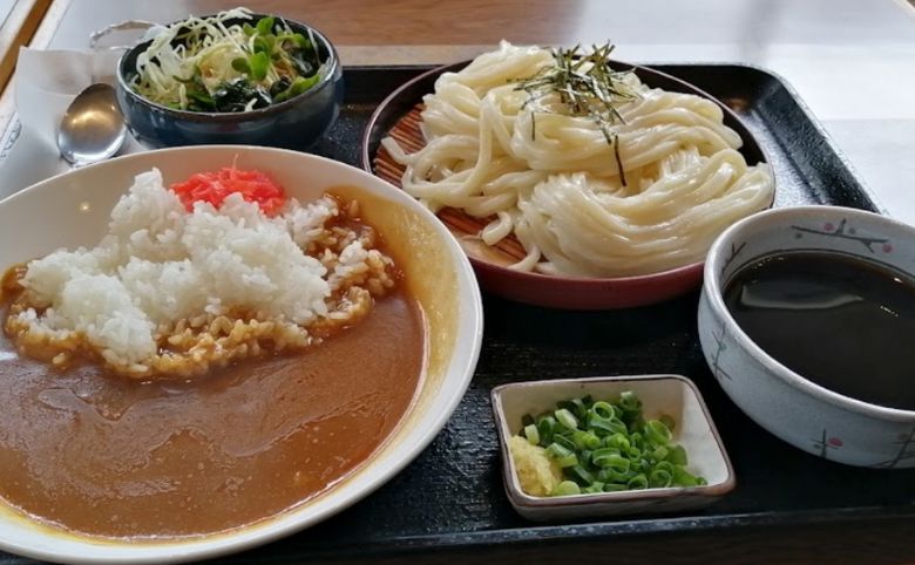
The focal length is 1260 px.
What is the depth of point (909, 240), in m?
0.57
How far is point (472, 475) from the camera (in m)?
0.55
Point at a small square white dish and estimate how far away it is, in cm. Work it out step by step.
Position in the image: (653, 406)
Edge pixels: (499, 434), (726, 453)
Size in pixels = √((726 - 499)² + (453 - 434)²) = 228 px
True size ≈ 9.9 cm
Distance from the camera = focal length · true size / size in pixels = 1260 · 9.9 / 228 = 54.7 cm
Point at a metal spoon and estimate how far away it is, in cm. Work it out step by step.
Position in the image: (92, 127)
Edge pixels: (75, 165), (109, 84)
Size in pixels = √((109 - 75)² + (165 - 84)²) = 88 px
True size ≈ 5.0 cm
Distance from the camera = focal length · true size / size in pixels = 1260 · 5.0 / 88 = 71.6 cm
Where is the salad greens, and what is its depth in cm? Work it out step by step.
Position in the image: (226, 62)
Edge pixels: (137, 69), (320, 58)
Size in pixels = √((320 - 137)² + (69 - 58)²) = 183 px
True size ≈ 10.1 cm
Distance from the camera = focal length · true size / size in pixels = 1260 · 10.1 / 183 = 69.5 cm
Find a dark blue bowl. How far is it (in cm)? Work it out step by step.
Position in the image: (237, 126)
Edge pixels: (124, 116), (340, 102)
Size in pixels = √((340 - 124)² + (116 - 102)²) = 216 px
True size ≈ 11.3 cm
Distance from the camera = focal length · true size / size in pixels = 1260 · 11.3 / 216 = 65.9 cm
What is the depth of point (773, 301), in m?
0.57
